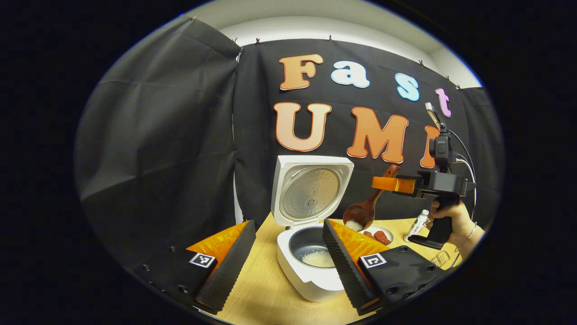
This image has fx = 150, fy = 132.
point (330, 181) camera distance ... 388 mm
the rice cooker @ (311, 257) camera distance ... 374 mm
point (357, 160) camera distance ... 727 mm
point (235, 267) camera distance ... 79 mm
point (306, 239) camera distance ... 412 mm
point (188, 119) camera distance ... 518 mm
